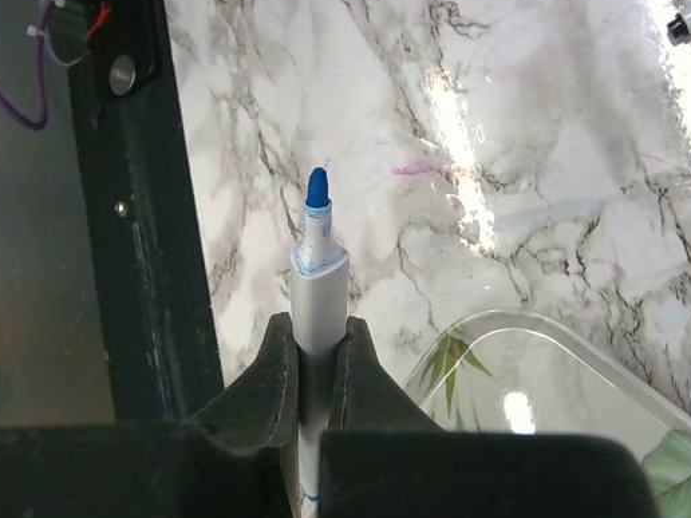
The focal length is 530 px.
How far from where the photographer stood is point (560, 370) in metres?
0.237

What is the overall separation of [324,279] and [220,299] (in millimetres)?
244

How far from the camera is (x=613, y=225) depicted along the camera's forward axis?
0.748 ft

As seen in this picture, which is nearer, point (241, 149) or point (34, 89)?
point (241, 149)

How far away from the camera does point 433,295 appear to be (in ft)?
0.897

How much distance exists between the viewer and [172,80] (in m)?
0.378

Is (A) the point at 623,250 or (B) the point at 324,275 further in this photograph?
(A) the point at 623,250

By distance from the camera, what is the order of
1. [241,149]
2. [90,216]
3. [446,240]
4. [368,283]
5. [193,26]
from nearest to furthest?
[446,240] < [368,283] < [241,149] < [193,26] < [90,216]

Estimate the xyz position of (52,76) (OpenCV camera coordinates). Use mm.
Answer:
(-255, -159, 456)

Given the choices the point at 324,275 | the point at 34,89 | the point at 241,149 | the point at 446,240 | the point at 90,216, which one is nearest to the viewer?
the point at 324,275

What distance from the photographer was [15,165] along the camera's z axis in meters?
0.491

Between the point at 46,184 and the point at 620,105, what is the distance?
45.1 cm

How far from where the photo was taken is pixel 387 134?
0.286 meters

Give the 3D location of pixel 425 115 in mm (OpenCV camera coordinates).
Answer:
(42, -75, 275)

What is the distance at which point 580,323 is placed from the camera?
23.6 cm

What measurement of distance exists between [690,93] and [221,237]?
0.885 ft

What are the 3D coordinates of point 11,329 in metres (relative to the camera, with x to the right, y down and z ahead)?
(-0.318, 0.068, 0.496)

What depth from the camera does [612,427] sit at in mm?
225

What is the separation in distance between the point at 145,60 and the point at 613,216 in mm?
331

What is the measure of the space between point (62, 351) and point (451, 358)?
1.167 ft

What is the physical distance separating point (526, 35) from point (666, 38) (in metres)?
0.058

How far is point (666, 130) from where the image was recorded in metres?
0.217

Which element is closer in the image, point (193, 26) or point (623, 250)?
point (623, 250)
